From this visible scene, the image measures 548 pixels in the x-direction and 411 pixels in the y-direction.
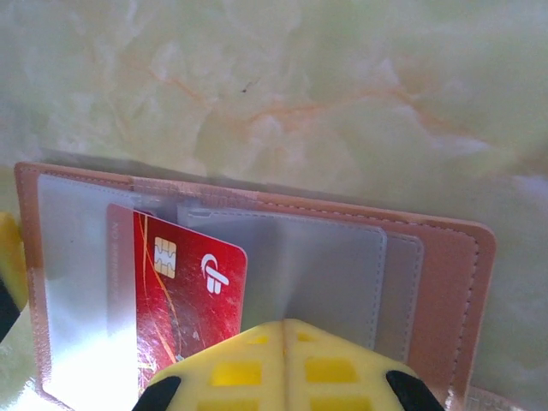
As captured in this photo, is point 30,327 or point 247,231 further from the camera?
point 30,327

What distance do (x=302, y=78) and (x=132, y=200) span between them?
67 millimetres

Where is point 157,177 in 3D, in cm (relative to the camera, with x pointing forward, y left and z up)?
(11.0, 3.9, 0.9)

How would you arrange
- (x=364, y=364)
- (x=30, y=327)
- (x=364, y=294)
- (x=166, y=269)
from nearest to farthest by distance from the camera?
(x=364, y=364) → (x=364, y=294) → (x=166, y=269) → (x=30, y=327)

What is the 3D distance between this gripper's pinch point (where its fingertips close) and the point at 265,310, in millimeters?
9

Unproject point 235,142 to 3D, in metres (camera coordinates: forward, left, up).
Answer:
(0.097, 0.012, 0.018)

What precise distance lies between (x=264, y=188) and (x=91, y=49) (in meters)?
0.08

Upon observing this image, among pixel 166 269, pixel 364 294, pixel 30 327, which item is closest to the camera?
pixel 364 294

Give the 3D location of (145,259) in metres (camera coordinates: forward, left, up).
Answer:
(0.110, 0.043, -0.018)

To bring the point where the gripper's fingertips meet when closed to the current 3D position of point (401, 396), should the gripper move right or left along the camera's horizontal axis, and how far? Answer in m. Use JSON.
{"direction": "right", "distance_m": 0.019}

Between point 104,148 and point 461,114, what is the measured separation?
0.11 m

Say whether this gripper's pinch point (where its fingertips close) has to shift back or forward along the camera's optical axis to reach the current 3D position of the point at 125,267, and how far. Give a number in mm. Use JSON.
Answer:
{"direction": "forward", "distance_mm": 23}

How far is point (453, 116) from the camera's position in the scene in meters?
0.07

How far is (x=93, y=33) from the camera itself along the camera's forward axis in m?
0.11

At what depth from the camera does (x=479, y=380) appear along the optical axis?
8.1 centimetres

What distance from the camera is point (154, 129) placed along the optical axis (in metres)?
0.11

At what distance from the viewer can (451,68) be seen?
0.07 m

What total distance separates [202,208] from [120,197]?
0.03 meters

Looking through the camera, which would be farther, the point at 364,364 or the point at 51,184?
the point at 51,184

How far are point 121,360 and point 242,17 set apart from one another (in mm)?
126

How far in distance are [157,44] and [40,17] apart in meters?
0.05

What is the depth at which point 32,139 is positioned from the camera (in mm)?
132

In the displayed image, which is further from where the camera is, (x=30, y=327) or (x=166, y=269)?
(x=30, y=327)

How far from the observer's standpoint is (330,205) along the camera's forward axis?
8.8 centimetres

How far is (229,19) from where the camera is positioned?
0.09 metres

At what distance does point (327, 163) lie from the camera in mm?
88

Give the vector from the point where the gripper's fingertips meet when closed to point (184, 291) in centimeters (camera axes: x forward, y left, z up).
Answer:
(1.3, 3.1, 0.9)
